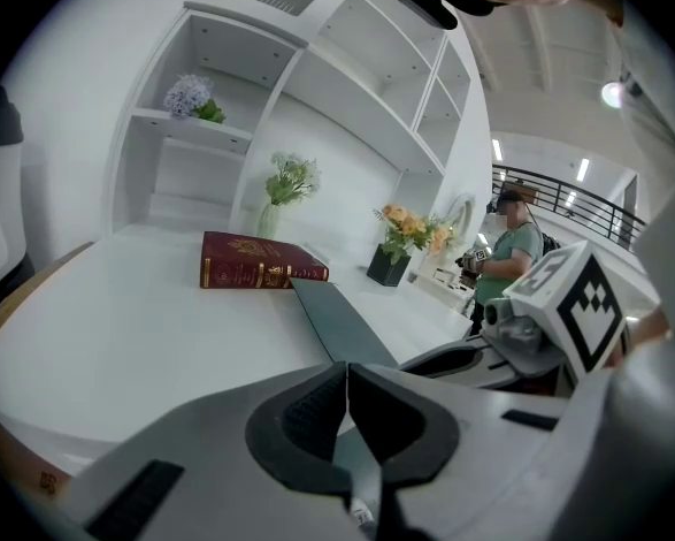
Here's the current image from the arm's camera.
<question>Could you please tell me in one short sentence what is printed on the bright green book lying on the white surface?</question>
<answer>The book is actually dark red, with gold-coloured decoration on it.</answer>
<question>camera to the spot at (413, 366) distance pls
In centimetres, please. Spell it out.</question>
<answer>thirteen centimetres</answer>
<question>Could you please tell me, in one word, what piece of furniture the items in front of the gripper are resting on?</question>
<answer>Desk</answer>
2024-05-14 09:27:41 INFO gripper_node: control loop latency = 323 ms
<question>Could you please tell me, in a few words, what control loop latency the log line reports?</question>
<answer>323 ms</answer>
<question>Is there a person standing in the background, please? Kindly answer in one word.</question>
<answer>Yes</answer>
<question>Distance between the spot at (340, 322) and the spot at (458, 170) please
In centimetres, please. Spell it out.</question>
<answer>one hundred fifty-six centimetres</answer>
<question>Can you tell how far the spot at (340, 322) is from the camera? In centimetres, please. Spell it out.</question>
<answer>twenty-three centimetres</answer>
